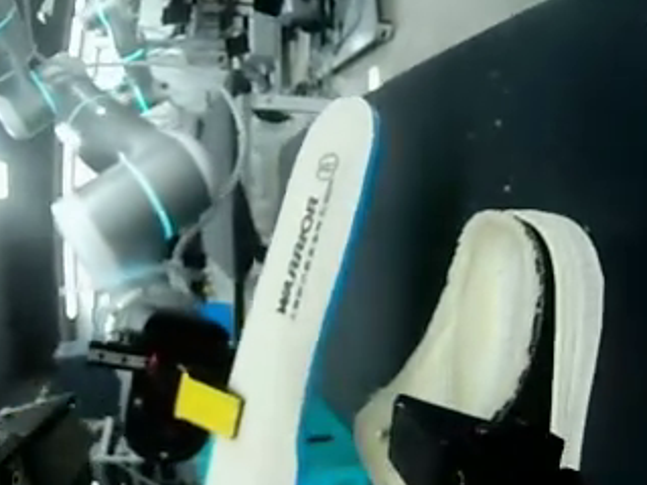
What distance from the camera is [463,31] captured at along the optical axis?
4.141ft

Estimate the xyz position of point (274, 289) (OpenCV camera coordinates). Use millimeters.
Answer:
(-22, 21, 193)

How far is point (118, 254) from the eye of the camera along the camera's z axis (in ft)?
1.248

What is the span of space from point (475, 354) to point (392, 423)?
115mm

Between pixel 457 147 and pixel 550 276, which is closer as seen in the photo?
pixel 550 276

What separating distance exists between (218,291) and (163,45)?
8.328ft

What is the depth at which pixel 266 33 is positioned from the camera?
297.7 cm

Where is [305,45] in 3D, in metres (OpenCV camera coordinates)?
(-0.074, -1.299, 2.640)

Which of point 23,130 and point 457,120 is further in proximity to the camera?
point 23,130

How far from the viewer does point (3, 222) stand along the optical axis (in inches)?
146.62

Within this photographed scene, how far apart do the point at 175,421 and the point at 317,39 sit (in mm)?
2405

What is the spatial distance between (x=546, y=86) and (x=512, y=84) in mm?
30

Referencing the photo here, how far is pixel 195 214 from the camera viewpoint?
0.428 m

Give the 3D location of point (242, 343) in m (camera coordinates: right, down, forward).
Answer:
(-0.039, 0.050, 0.206)

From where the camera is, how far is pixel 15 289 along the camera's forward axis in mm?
4043

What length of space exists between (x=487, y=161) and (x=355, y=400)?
302mm

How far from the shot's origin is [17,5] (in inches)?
16.68

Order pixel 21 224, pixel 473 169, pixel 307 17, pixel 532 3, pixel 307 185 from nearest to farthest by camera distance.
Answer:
pixel 307 185, pixel 473 169, pixel 532 3, pixel 307 17, pixel 21 224

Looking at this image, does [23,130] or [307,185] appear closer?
[307,185]

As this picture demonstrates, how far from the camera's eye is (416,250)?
35.4cm

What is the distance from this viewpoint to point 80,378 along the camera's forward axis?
5.400 ft

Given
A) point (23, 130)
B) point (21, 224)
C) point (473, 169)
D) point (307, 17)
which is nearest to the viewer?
point (473, 169)

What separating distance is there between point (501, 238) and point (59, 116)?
0.592 meters
